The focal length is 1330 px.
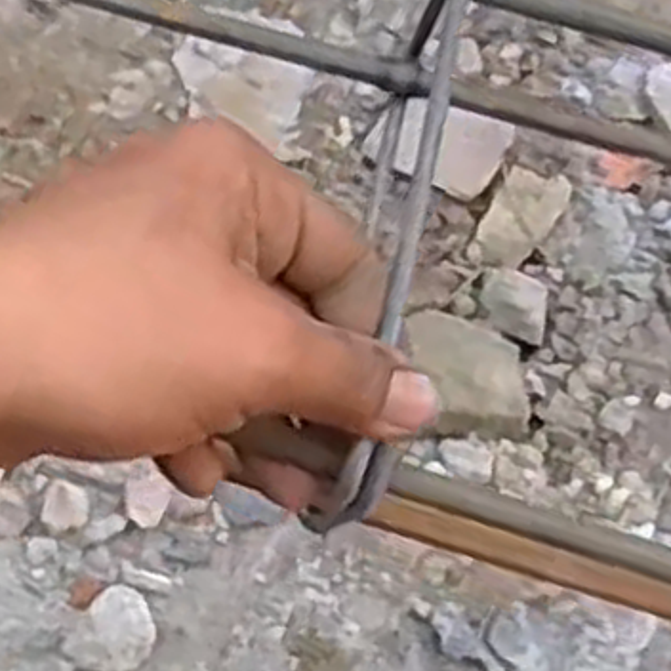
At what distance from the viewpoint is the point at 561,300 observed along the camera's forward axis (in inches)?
23.49

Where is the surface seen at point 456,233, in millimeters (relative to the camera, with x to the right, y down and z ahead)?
(53, -45, 598)

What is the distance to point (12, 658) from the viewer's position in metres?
0.537

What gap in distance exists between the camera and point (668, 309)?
604 millimetres

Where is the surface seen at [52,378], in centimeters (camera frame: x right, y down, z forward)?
(-5.1, 0.8, 23.5)

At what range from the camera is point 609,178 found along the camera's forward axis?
2.028 ft

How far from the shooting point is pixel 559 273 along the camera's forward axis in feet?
1.970

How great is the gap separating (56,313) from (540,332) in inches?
14.98

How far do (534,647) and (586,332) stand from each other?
14.2cm

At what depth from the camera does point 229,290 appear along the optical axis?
0.821 ft

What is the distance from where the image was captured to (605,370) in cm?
58.8

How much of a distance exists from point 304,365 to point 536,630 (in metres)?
0.307

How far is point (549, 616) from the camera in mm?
534

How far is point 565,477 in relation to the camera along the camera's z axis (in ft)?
1.870

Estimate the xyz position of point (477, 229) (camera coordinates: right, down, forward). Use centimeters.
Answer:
(6.2, -4.7, 60.0)

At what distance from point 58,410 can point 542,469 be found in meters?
0.359

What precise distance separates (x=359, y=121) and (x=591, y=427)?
0.576 ft

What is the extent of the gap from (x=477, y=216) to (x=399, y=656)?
0.644 feet
